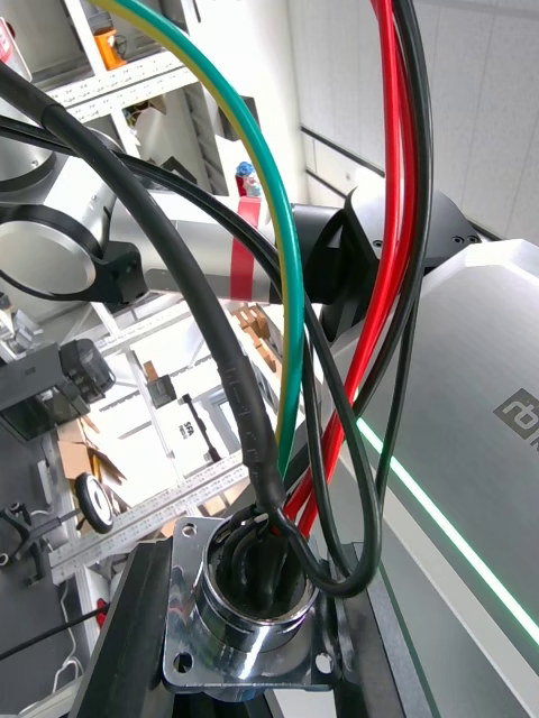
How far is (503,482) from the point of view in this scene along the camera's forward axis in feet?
0.581

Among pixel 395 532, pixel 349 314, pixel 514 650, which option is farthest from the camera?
pixel 349 314

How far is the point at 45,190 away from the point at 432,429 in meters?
0.312

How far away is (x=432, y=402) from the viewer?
20.8 cm

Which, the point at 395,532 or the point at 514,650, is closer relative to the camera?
the point at 514,650

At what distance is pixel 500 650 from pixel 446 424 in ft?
0.284

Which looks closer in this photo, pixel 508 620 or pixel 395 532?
pixel 508 620

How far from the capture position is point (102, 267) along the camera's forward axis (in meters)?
0.350

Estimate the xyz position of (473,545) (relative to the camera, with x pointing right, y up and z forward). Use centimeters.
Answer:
(8.1, -7.3, 17.0)

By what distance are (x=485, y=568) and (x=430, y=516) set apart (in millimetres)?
27

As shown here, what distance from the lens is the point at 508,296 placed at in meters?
0.212

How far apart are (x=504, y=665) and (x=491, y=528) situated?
45 mm

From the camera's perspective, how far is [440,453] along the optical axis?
0.642 ft

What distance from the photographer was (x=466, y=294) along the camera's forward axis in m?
0.222

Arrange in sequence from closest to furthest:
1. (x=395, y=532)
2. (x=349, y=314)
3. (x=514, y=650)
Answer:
(x=514, y=650) → (x=395, y=532) → (x=349, y=314)

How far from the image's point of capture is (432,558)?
0.574 feet

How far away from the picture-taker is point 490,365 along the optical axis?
20.2 centimetres

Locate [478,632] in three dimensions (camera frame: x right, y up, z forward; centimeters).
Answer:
(7.6, -9.8, 15.5)

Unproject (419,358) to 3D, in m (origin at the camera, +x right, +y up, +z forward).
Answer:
(0.076, -0.001, 0.218)

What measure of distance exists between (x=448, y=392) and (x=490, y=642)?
0.327 feet

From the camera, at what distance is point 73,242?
33.1 centimetres

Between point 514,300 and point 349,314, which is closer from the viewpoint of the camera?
point 514,300

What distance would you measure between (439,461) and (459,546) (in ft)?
0.119
